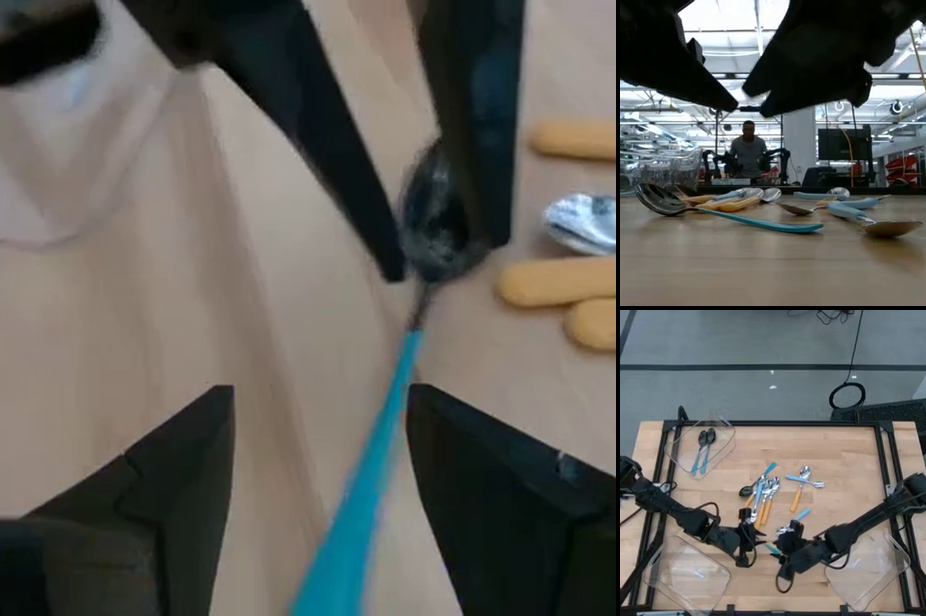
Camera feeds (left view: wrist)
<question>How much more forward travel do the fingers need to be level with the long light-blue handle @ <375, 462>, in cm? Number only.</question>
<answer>5.7</answer>
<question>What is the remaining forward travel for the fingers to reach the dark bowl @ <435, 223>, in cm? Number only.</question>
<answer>11.3</answer>
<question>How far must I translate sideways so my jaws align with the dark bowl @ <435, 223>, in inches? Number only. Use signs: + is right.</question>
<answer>2.1</answer>
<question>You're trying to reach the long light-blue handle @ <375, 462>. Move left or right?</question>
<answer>right</answer>
